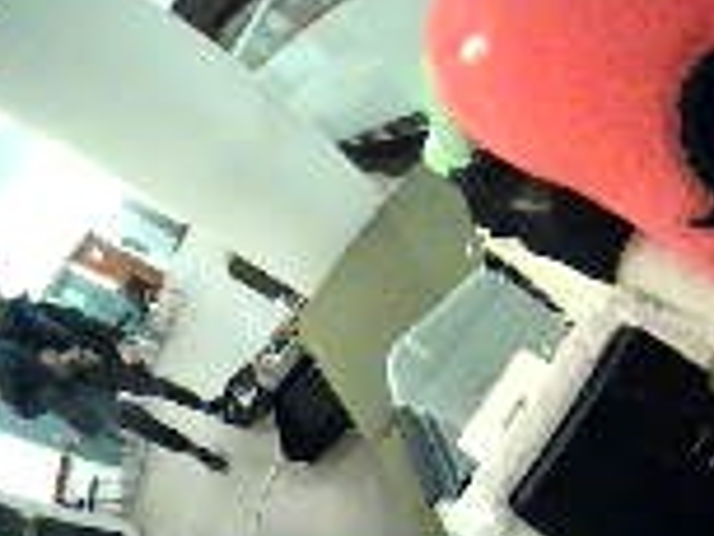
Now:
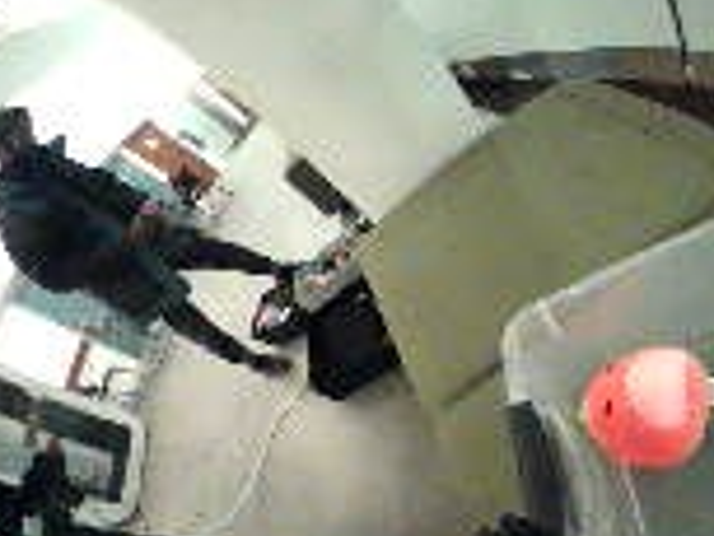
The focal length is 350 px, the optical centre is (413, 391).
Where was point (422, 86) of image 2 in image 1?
[322, 172]
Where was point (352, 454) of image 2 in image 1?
[331, 508]
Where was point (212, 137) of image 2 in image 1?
[153, 242]
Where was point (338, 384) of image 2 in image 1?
[307, 450]
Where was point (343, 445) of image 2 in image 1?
[321, 502]
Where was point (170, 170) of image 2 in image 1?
[120, 278]
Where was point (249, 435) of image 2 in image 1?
[236, 515]
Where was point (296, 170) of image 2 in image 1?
[233, 264]
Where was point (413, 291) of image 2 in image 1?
[343, 349]
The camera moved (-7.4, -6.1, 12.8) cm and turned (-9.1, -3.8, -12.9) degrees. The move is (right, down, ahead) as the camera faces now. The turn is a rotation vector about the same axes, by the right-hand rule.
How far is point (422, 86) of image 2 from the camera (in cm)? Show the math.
Match in image 1: (322, 172)
Lens distortion: too large to triangulate
Depth ≈ 82.8 cm
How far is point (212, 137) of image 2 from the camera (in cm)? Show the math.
Match in image 1: (153, 242)
Lens distortion: too large to triangulate
Depth ≈ 507.6 cm
